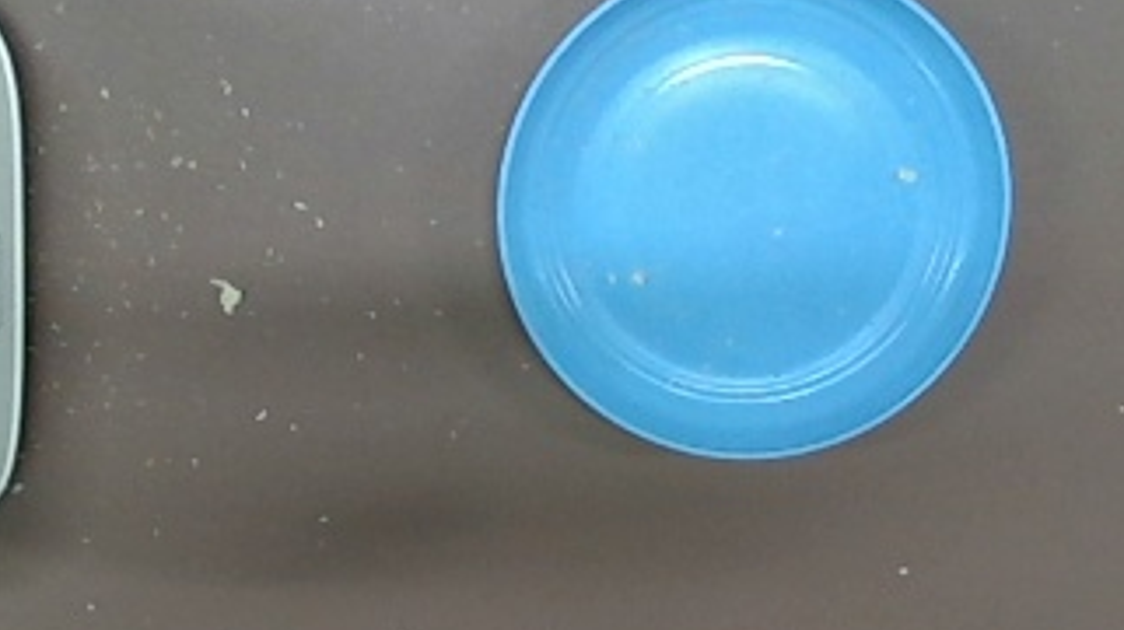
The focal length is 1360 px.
If the gripper fingers can only open to 10 cm, is the blue plate at (754, 201) narrow enough to fit between them? -> No.
Which direction must the blue plate at (754, 201) be moved, horizontally, to be centred in the photograph? -> left
